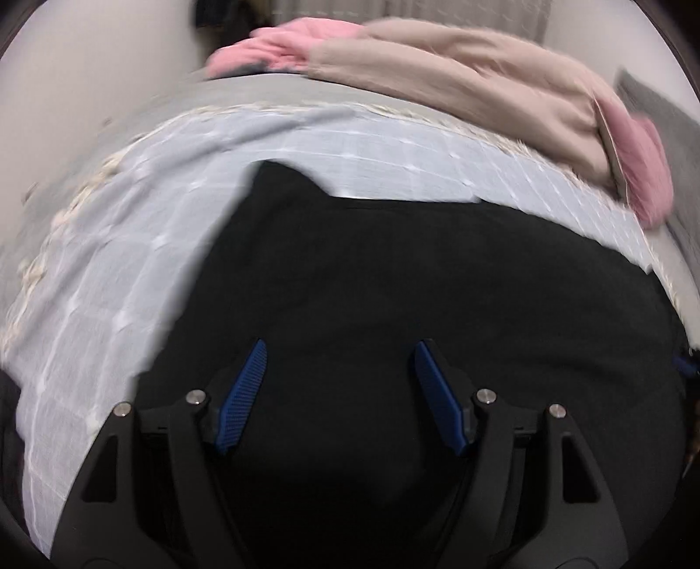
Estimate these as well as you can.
Which is closer: the black garment at (394, 306), the beige duvet at (481, 75)? Answer in a sentence.

It's the black garment.

Compare the depth of the spot at pixel (547, 264) and the pale blue checked throw at (110, 272). Which is farther? Answer in a sentence.

The spot at pixel (547, 264) is the farther one.

how far is the pale blue checked throw at (110, 272) from the beige duvet at (481, 75) in real life
Tell me briefly.

About 67.1 cm.

At what distance from the camera does the spot at pixel (135, 350) appear? Tell me briefly.

Looks like 11.1 cm.

Checking: how far is the spot at pixel (297, 142) from my camera right now? Tell me briefly.

24.3 cm or so.

How far is the spot at pixel (293, 454) from me, looking through this camera? Tell me briefly.

8.2 cm from the camera.

What distance separates the spot at pixel (530, 351) from the camera? Answer in a sentence.

The depth is 11.2 cm.

depth of the spot at pixel (355, 327)
Tell me briefly.

Close to 12.1 cm.

